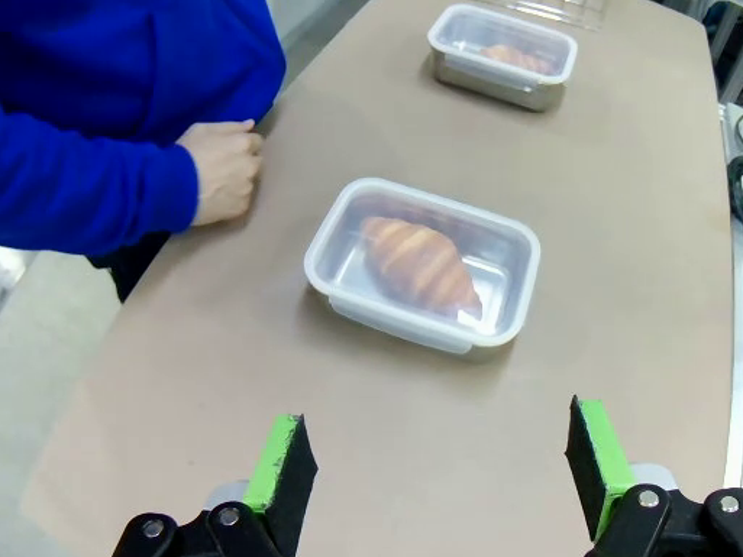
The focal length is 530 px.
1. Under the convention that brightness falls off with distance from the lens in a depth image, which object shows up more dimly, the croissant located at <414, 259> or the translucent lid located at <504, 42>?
the translucent lid
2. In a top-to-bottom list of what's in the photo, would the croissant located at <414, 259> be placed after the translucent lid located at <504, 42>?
yes
